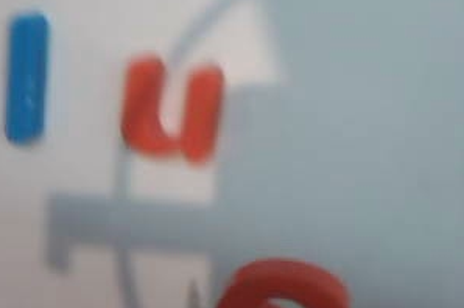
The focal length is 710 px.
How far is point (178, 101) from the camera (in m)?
0.16
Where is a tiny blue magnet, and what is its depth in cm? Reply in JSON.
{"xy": [27, 30], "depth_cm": 16.4}
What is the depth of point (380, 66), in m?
0.16
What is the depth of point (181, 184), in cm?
16.6
